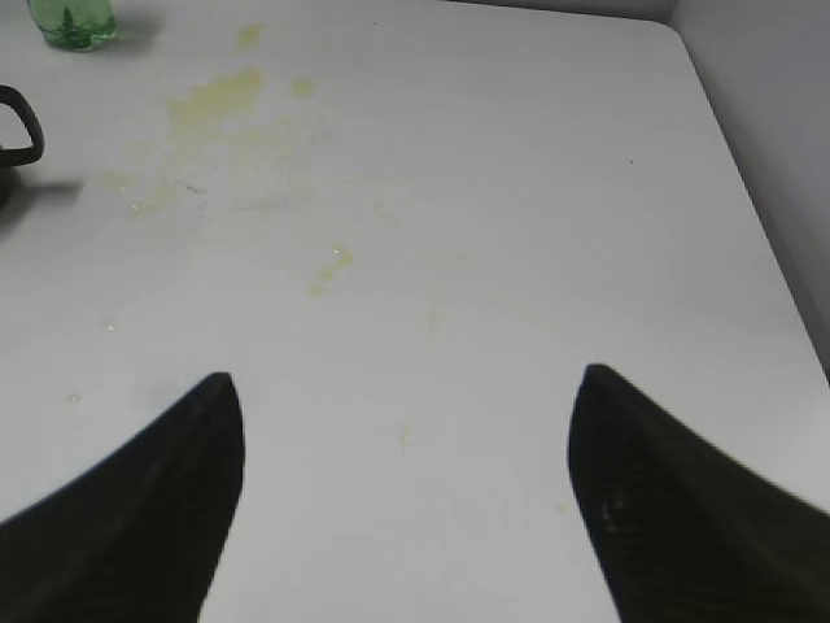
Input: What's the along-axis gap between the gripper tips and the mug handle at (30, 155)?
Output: 30.1 centimetres
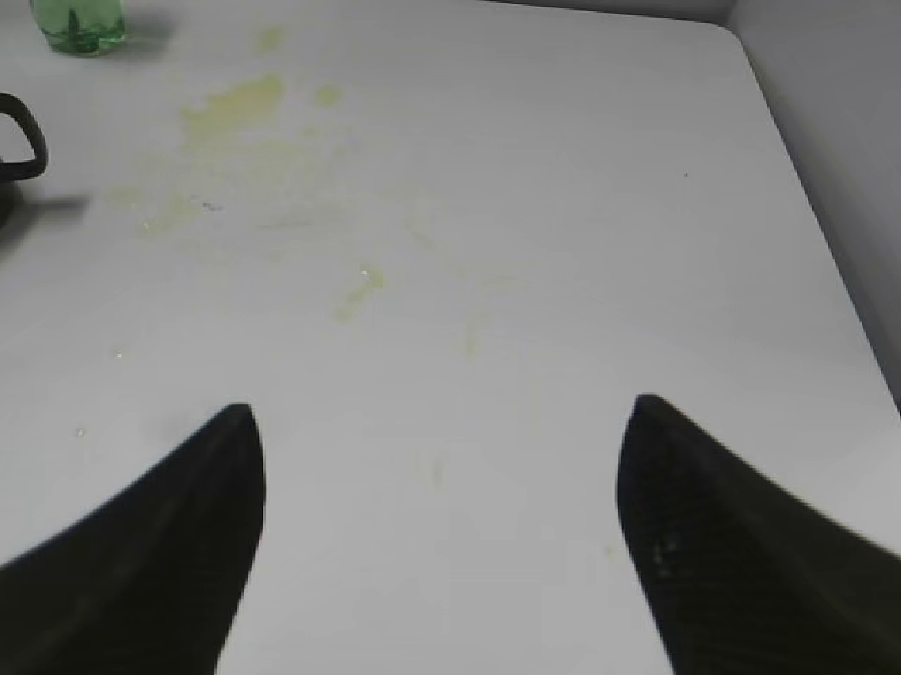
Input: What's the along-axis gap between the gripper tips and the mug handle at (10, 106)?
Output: 29.6 centimetres
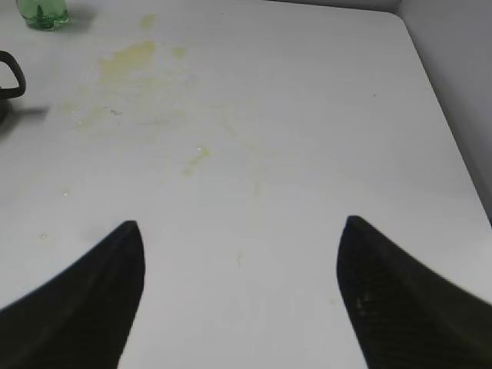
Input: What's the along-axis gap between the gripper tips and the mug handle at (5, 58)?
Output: 29.5 centimetres
